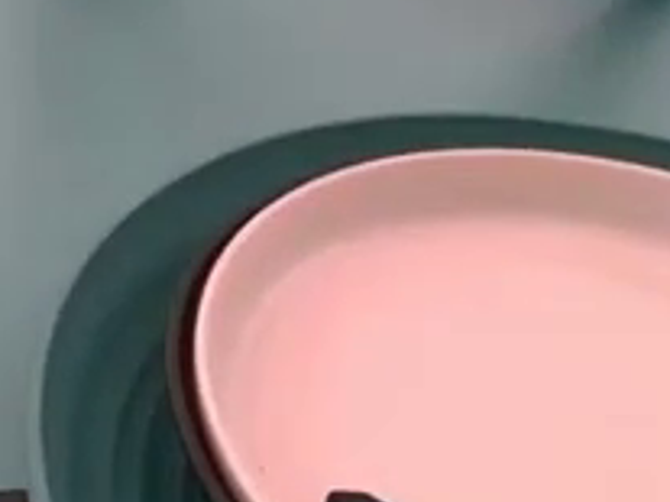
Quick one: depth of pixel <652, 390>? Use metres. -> 0.275 m
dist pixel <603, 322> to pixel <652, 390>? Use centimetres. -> 2.3 cm
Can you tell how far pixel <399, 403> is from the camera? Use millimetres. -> 246 mm
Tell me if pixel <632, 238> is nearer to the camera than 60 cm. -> yes
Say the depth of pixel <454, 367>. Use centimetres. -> 26.2 cm
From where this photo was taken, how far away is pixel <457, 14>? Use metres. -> 0.491 m
